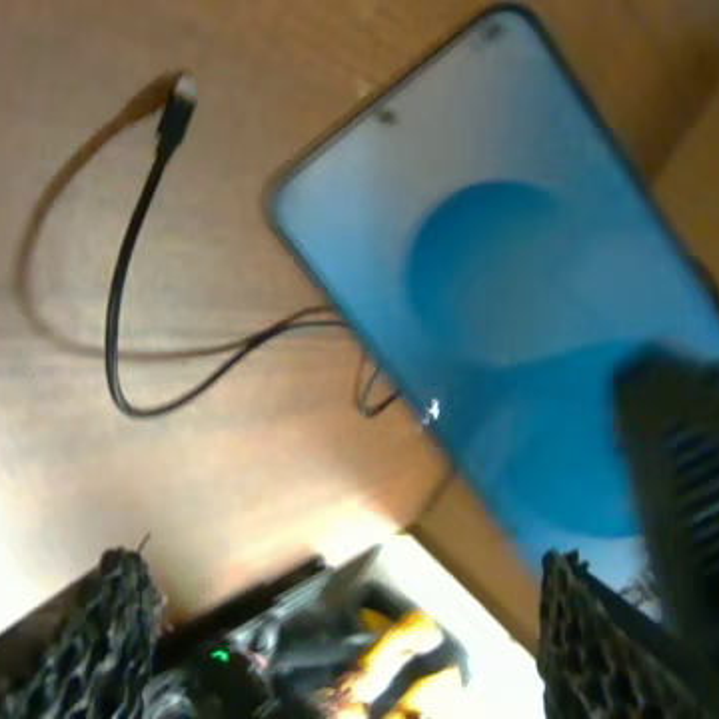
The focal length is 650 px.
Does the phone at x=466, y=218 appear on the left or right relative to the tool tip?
Right
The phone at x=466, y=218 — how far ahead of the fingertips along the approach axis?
Roughly 0.077 m
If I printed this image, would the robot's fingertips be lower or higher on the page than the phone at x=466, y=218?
Lower
